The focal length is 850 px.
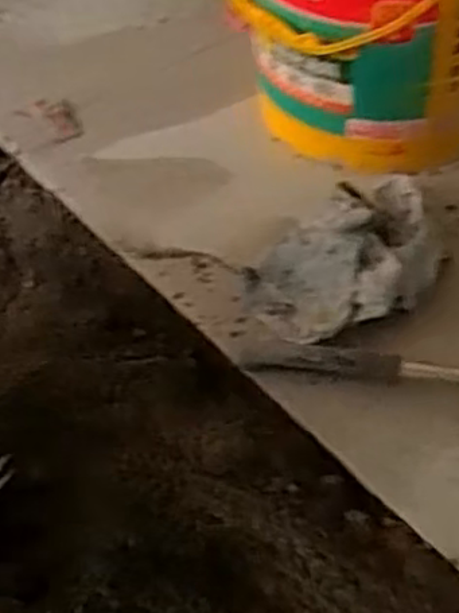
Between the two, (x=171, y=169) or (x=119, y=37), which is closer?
(x=171, y=169)

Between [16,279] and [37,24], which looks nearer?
[16,279]

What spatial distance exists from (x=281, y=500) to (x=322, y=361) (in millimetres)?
122

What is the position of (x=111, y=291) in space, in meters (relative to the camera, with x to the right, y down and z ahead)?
(-0.114, -0.015, 0.831)

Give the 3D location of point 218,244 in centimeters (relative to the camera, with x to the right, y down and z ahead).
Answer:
(-1.0, -5.9, 81.2)

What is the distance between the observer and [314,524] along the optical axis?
2.019ft

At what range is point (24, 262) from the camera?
89.6 centimetres

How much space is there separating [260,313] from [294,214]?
0.356 ft

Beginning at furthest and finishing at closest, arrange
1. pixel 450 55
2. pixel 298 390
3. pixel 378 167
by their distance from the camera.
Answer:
1. pixel 378 167
2. pixel 450 55
3. pixel 298 390

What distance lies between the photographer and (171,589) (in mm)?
617

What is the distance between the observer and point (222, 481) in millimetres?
636

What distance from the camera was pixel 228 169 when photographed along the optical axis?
0.881 m

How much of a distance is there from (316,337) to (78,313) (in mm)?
261

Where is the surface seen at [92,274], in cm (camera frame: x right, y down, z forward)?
(-13.6, -3.2, 85.2)

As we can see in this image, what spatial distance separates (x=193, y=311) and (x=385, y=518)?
0.852 feet

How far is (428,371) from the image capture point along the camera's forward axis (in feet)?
2.214

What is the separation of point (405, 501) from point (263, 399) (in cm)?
14.3

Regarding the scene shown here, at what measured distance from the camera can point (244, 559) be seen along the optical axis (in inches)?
24.55

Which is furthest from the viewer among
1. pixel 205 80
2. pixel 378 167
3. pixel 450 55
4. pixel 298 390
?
pixel 205 80

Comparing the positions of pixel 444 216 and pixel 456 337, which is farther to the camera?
pixel 444 216

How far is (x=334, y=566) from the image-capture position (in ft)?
1.959

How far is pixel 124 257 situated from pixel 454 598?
0.430 meters

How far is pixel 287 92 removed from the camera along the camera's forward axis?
0.856 m
